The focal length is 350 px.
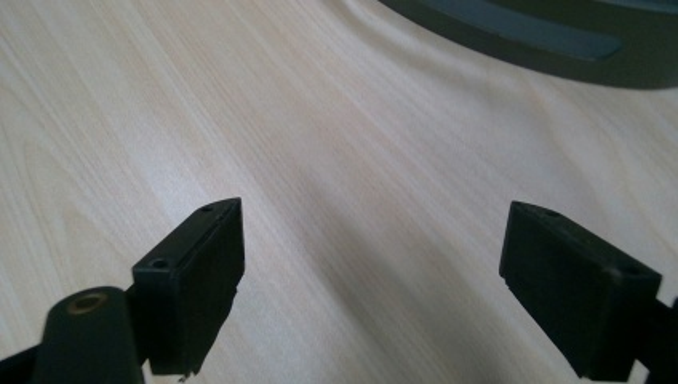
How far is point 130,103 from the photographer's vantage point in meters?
0.162

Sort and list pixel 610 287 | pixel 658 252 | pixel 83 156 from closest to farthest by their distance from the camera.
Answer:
pixel 610 287, pixel 658 252, pixel 83 156

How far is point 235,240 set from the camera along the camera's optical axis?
9.0cm

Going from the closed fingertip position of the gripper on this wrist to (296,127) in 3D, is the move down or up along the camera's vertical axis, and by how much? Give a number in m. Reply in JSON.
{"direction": "up", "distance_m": 0.036}

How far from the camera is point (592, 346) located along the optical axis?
0.217 ft

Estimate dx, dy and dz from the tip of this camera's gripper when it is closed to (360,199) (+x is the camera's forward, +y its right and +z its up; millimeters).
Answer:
(28, 0, 6)

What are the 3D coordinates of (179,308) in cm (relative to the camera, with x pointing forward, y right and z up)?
(6.4, -2.9, -2.1)

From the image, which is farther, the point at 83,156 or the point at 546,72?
the point at 83,156

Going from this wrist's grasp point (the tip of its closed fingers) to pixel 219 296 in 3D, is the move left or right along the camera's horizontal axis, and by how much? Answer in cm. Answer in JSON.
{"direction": "left", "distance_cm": 3.6}

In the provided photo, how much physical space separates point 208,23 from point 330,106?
0.075m

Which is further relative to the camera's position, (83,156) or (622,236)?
(83,156)

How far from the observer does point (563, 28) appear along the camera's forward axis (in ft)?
0.451

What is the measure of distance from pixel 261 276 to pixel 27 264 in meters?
0.108

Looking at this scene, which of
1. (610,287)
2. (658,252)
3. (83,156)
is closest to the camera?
(610,287)

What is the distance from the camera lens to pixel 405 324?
0.130m

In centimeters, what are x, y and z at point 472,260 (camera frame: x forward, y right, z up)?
(13.1, 5.1, -2.5)

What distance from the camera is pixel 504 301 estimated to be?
0.127 metres

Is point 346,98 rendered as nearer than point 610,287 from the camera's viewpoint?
No

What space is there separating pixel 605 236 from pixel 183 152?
173mm

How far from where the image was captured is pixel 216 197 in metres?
0.148

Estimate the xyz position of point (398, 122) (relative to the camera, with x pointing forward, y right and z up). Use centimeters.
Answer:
(14.4, 2.5, 2.9)

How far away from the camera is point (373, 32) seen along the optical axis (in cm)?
15.3

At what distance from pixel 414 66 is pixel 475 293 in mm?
95

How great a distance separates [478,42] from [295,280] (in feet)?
0.400

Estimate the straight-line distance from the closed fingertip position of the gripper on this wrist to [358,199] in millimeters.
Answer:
29

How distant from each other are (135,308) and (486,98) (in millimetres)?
139

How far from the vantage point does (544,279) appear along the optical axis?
8.0cm
